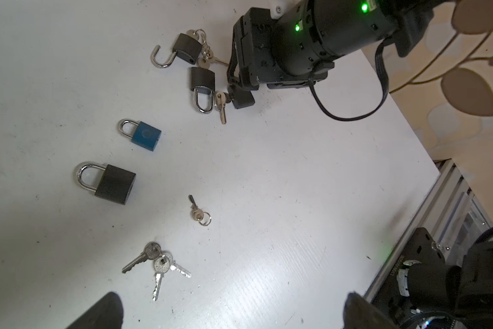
### Where does the small key at <220, 96> sit relative to the end effector, in its frame, along all three axes?
It needs 0.6 inches left, 1.9 inches up and 10.0 inches forward.

### Is the blue padlock at <145, 135> beyond where the jaws end up after a 3 inches advance along their pointing direction? True or false?
True

### how much do we shift the wrist sideways to center the fingers on the blue padlock at <145, 135>
Estimate: 3.7 inches left.

